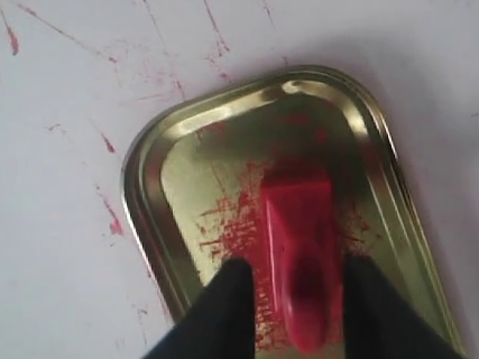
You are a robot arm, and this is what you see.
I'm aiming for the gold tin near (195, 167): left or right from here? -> Left.
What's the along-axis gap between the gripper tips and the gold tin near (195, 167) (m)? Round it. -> Approx. 0.06 m.
